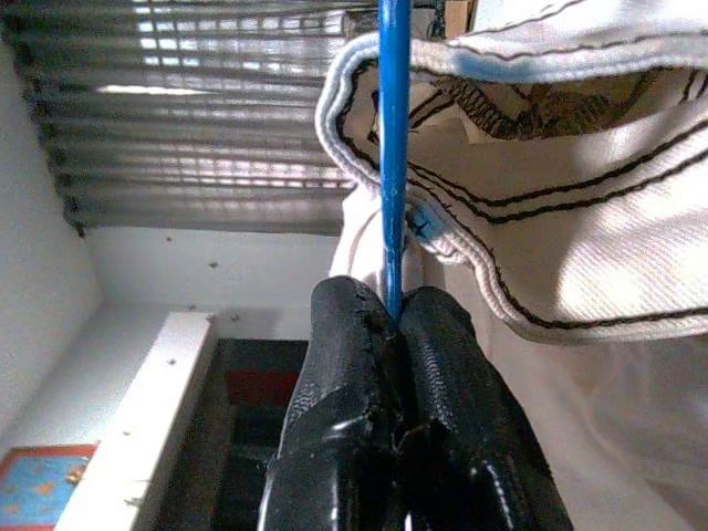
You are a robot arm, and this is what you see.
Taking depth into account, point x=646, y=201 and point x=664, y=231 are 0.8 centimeters apart.
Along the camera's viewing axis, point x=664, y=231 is 8.0 centimeters out.
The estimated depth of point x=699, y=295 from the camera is 7.4 centimeters.
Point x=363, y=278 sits 9.7 centimeters from the camera.
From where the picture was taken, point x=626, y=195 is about 8.9 centimeters away.
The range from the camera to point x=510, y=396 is 6.4 centimeters.
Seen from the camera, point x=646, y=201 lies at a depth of 8.6 centimeters.
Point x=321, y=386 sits 6.2 centimeters from the camera.
